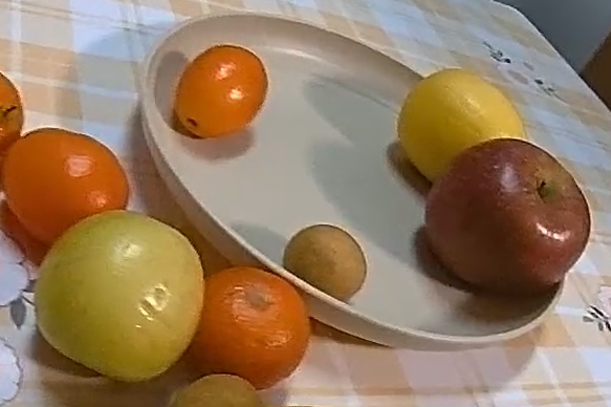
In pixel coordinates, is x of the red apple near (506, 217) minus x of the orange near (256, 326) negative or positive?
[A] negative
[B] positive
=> B
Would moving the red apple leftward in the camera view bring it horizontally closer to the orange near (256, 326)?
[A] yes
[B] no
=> A
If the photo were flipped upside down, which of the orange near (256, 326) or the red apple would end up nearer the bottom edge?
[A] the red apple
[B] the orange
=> A
